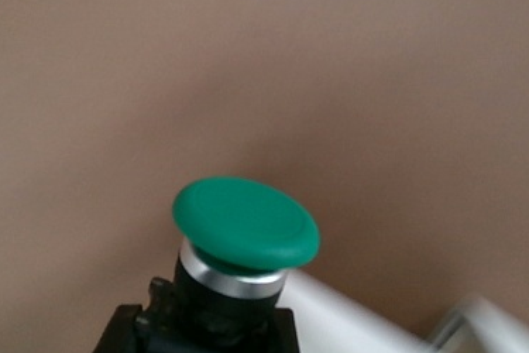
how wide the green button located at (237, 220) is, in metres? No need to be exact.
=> Measured across, the green button located at (237, 220) comes to 0.04 m.
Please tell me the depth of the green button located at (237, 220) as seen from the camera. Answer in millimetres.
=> The green button located at (237, 220) lies at roughly 143 mm from the camera.
